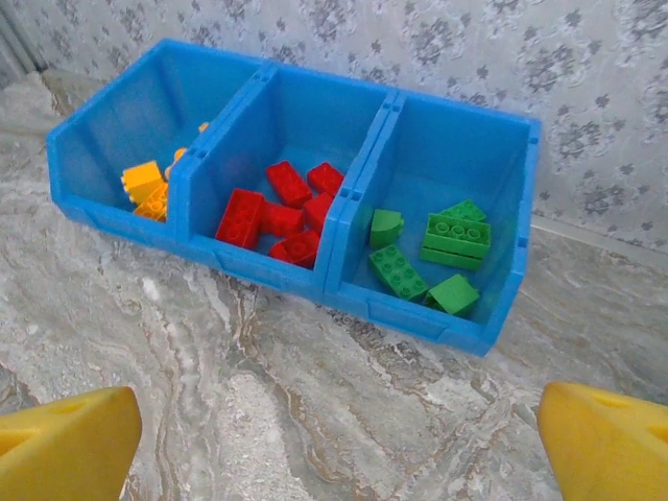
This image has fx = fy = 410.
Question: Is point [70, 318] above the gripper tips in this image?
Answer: Yes.

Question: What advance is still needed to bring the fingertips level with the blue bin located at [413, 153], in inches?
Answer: It's 16 inches.

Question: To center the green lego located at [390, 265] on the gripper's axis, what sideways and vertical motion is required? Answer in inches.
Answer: It's 2 inches right and 5 inches down.

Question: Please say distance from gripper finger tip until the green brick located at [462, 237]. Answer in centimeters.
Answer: approx 36 centimeters

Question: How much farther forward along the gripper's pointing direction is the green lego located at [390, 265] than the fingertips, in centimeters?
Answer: Roughly 30 centimeters ahead of the tips.

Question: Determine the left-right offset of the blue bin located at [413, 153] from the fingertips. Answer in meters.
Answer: Looks like 0.09 meters right.

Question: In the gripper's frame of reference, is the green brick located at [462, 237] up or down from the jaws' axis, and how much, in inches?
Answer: You'd move 4 inches down.

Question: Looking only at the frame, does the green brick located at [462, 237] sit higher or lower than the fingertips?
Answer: The green brick located at [462, 237] is higher in the frame.

